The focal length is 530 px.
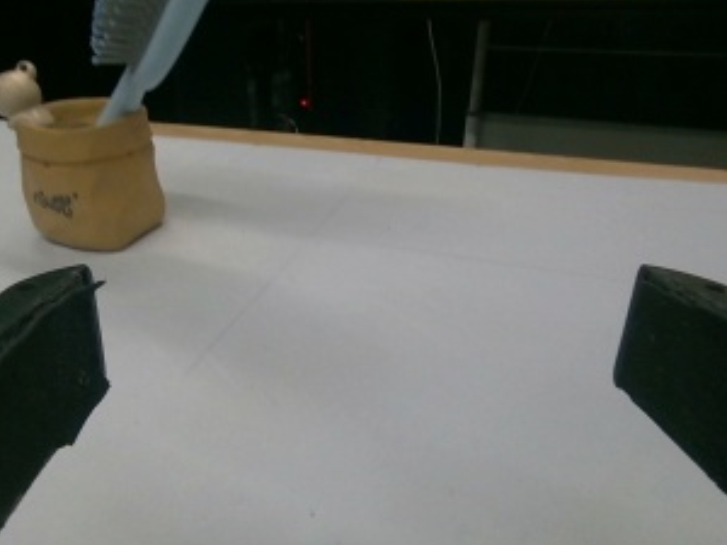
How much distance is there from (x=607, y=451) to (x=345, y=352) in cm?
10.4

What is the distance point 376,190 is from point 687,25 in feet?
4.956

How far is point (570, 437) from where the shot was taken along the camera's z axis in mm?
192

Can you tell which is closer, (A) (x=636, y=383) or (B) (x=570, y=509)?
(A) (x=636, y=383)

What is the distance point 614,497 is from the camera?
17.2cm

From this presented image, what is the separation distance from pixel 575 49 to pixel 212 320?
1.631m

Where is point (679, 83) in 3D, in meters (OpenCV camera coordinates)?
(0.872, -0.525, 1.537)

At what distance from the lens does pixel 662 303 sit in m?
0.086

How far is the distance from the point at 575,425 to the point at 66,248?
29.3cm

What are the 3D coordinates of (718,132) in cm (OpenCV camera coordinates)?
(97.5, -38.9, 154.2)

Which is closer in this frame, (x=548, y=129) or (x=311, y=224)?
(x=311, y=224)

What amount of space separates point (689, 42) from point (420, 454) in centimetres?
170.7

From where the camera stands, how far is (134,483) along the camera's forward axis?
171 mm

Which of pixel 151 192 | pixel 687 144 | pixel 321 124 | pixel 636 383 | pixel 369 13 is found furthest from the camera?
pixel 321 124

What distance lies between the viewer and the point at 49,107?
0.303 m

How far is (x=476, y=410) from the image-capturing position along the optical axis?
0.202 m

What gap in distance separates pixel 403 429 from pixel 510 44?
1.646m

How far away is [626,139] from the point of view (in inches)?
63.64

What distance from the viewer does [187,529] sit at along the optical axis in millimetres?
157

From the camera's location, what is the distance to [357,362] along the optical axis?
0.225 metres

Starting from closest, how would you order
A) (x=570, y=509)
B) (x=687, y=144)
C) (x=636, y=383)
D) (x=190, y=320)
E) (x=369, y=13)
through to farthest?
(x=636, y=383), (x=570, y=509), (x=190, y=320), (x=369, y=13), (x=687, y=144)

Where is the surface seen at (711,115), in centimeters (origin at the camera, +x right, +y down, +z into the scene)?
(95.1, -43.4, 153.3)

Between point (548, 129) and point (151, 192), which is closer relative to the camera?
point (151, 192)
